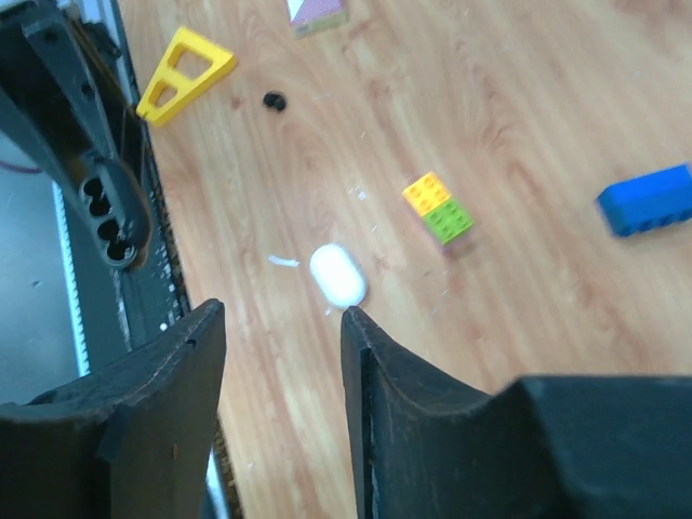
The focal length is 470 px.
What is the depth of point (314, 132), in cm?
51.7
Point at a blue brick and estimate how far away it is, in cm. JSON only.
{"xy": [653, 200], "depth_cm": 38.7}
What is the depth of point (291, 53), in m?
0.55
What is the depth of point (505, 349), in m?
0.41
